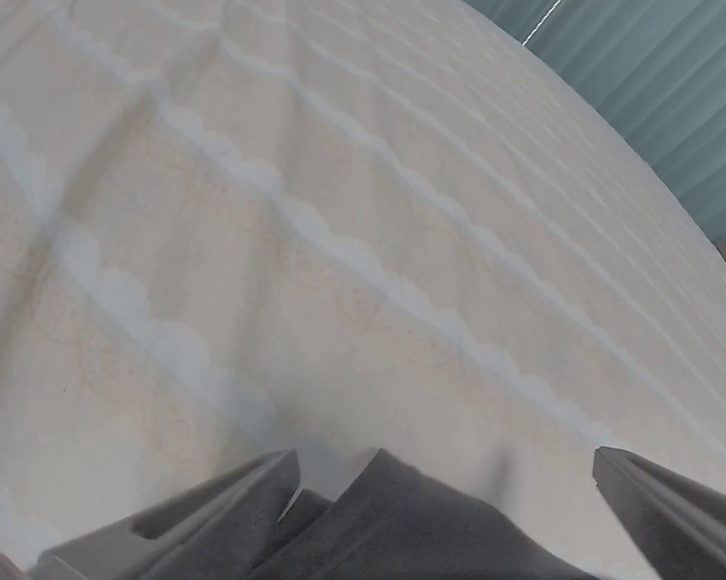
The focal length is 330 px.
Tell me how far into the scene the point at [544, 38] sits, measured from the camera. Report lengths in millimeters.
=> 954
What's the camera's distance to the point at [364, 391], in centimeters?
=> 12
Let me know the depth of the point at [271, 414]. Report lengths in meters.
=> 0.10
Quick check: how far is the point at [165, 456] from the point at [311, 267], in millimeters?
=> 85
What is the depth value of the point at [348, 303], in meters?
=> 0.13
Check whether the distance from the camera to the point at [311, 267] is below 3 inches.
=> No.
